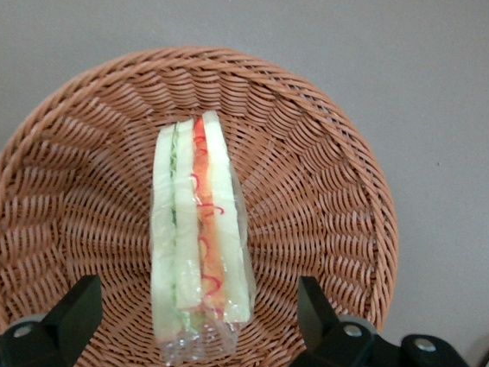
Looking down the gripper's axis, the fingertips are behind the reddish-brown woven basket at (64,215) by 4 inches.
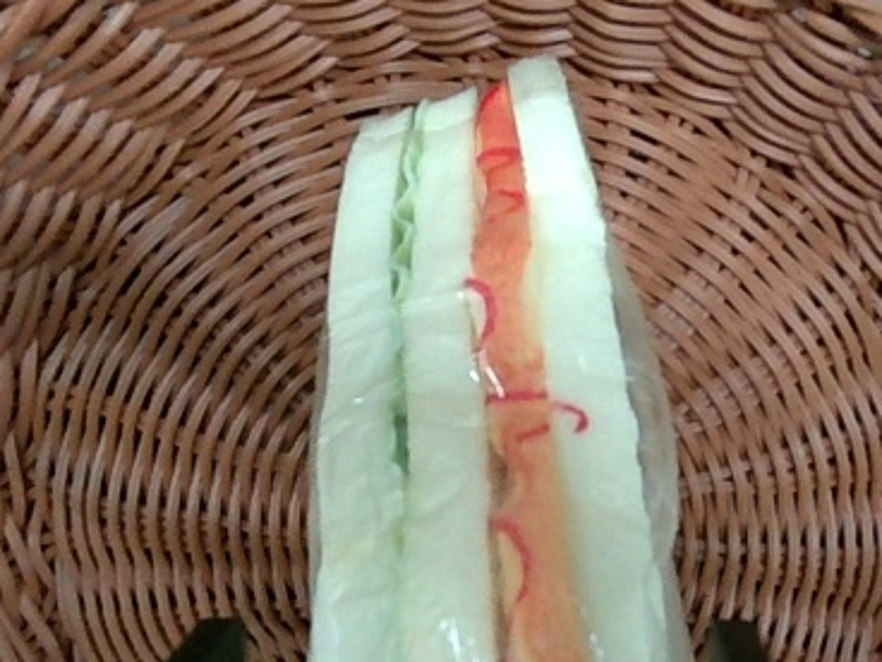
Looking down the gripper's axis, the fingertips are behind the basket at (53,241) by 2 inches.
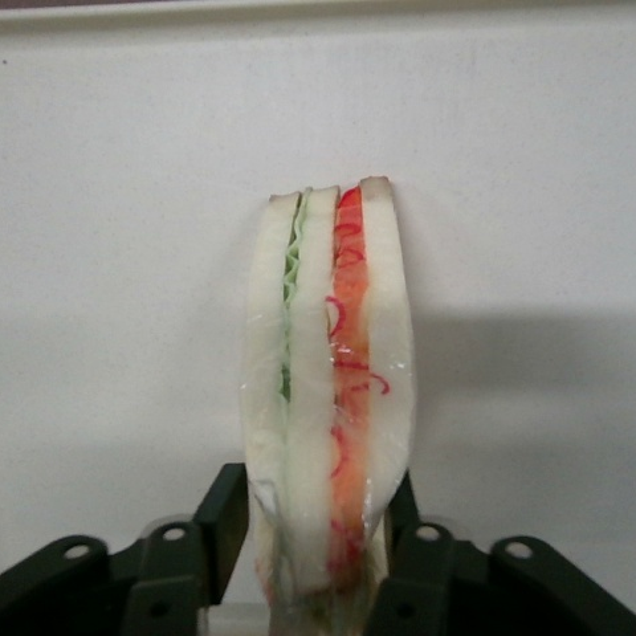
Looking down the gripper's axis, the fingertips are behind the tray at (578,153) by 2 inches.
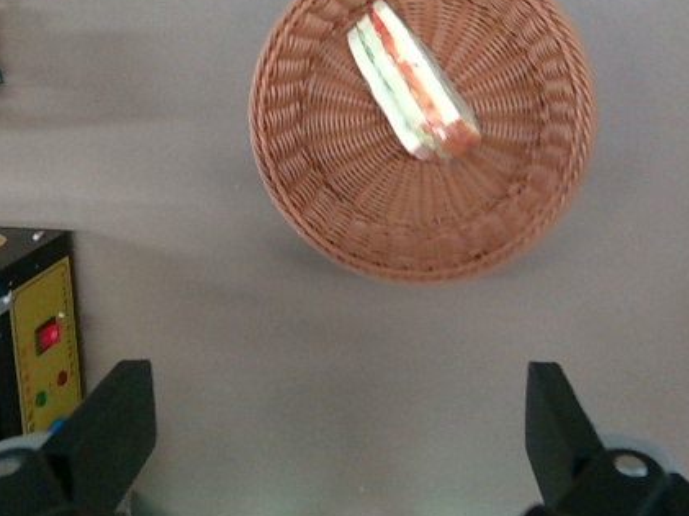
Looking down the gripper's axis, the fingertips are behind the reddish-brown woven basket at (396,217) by 17 inches.
